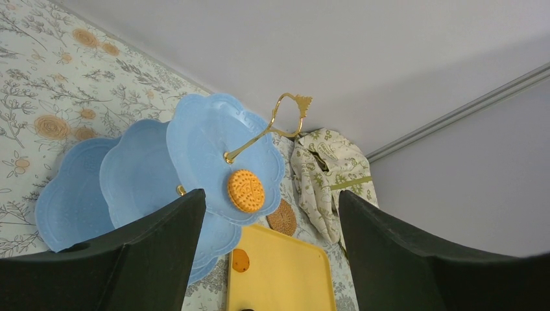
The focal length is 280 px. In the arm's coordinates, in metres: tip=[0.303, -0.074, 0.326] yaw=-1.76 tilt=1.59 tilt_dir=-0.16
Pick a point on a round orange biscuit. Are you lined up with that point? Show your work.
Round orange biscuit: at (245, 188)
Going straight down, the gripper lands at: (79, 305)
Gap right in the picture ≈ 0.062 m
Gap up in the picture ≈ 0.090 m
Picture right, in the arm's axes = (cos(yaw), sin(yaw)) = (cos(-1.76), sin(-1.76)) = (-0.188, -0.982)
Picture up, in the arm's axes = (-sin(yaw), cos(yaw)) = (0.982, -0.188)
Move = gap right · picture right + gap up · picture up = 0.062 · (-0.188, -0.982) + 0.090 · (0.982, -0.188) = (0.077, -0.078) m
Goal = tip + move = (0.303, -0.074) + (0.077, -0.078) = (0.380, -0.152) m
Length of the move = √(0.077² + (-0.078)²) = 0.110 m
Lined up (within 0.02 m)? 0.110 ≥ 0.02, so no
